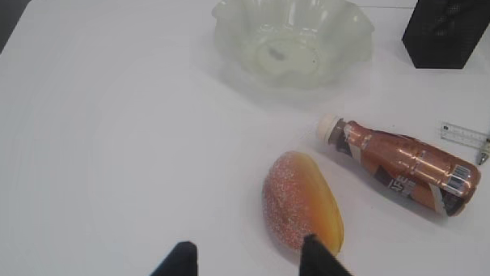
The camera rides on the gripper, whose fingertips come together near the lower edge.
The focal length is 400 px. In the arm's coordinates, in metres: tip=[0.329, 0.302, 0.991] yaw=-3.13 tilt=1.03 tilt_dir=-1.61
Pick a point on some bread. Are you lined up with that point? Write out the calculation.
Bread: at (302, 201)
Spot straight below the gripper: below the image
Error right in the image ≈ 0.065 m
Error up in the image ≈ 0.140 m
Image right, in the arm's axes = (cos(yaw), sin(yaw)) = (cos(-3.13), sin(-3.13)) = (-1.000, -0.012)
Image up, in the arm's axes = (-sin(yaw), cos(yaw)) = (0.012, -1.000)
Move = error right · image right + error up · image up = 0.065 · (-1.000, -0.012) + 0.140 · (0.012, -1.000) = (-0.063, -0.141) m
Goal = tip + move = (0.329, 0.302) + (-0.063, -0.141) = (0.266, 0.161) m
Length of the move = √((-0.063)² + (-0.141)²) = 0.154 m
Lined up (within 0.02 m)? 0.154 ≥ 0.02, so no
